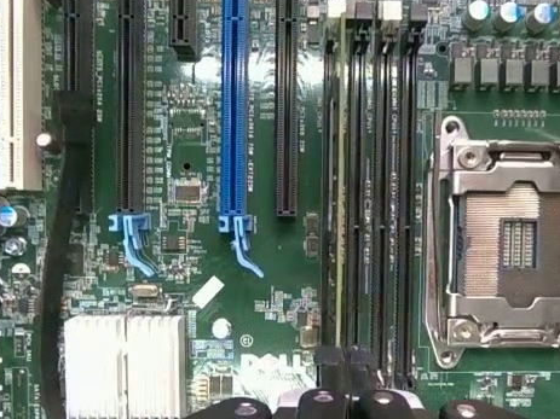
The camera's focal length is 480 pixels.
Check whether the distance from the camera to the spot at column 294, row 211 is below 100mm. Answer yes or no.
no
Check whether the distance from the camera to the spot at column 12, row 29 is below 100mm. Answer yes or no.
no
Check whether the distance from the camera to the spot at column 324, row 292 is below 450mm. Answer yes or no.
yes
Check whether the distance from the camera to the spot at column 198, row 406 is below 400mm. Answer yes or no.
yes
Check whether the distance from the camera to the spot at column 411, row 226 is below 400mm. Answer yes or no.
yes
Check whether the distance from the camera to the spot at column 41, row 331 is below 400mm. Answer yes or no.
yes
